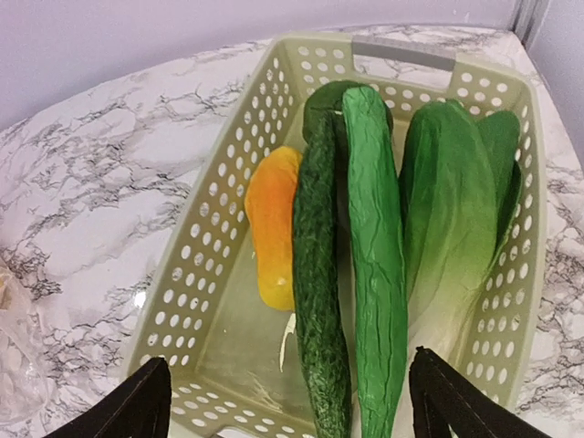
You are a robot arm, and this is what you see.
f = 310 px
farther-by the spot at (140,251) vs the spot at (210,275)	0.060 m
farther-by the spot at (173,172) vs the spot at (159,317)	0.130 m
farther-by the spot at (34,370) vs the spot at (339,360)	0.110 m
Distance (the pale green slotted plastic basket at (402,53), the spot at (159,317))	0.248 m
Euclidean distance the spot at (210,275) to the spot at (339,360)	0.113 m
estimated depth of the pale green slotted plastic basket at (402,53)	0.202 m
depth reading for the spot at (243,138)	0.220 m
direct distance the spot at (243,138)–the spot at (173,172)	0.120 m
